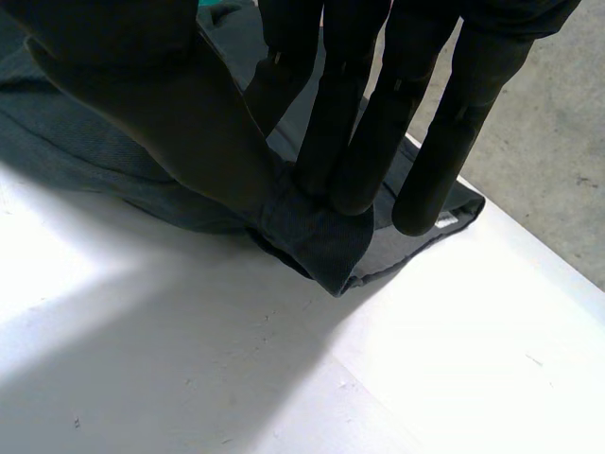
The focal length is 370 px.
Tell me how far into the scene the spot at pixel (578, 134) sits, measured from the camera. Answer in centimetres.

54.4 centimetres

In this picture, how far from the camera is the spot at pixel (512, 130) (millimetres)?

583 millimetres

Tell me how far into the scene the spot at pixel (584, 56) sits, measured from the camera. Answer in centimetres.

51.7 centimetres

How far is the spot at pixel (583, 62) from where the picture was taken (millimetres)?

519 millimetres

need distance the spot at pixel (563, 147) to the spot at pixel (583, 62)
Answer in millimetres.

117 millimetres

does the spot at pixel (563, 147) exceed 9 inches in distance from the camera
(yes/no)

Yes

